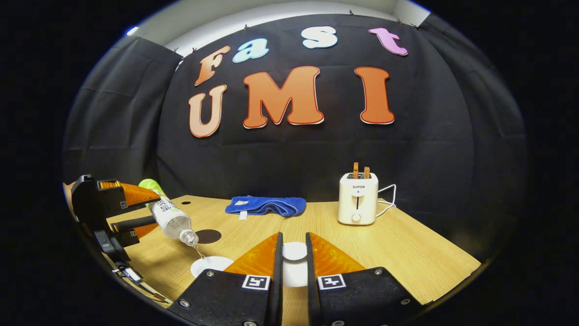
distance between the cloth at pixel <264, 205> and the point at <340, 55>: 82.2 centimetres.
closer one (the point at <376, 70>, the point at <245, 80>): The point at <376, 70>.
distance camera to the bottle at pixel <170, 217>: 19.1 centimetres.
sensor-to-cloth at pixel <264, 205> distance: 59.7 centimetres.
far object the point at <340, 55> vs the point at <182, 250>: The point at <340, 55>.
